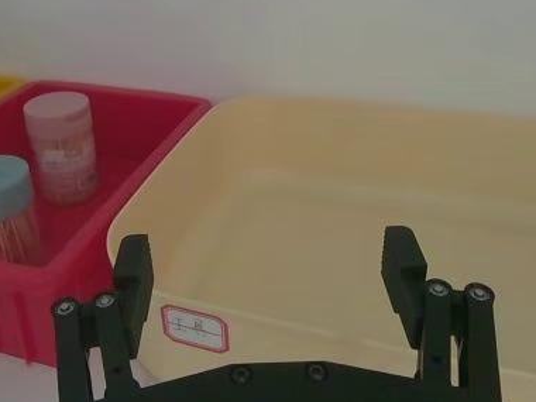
Width across the pink-lidded jar at column 59, row 116, please.
4.4 centimetres
How long is the pink-lidded jar at column 59, row 116, as best you can tell?
I'd say 9.0 centimetres.
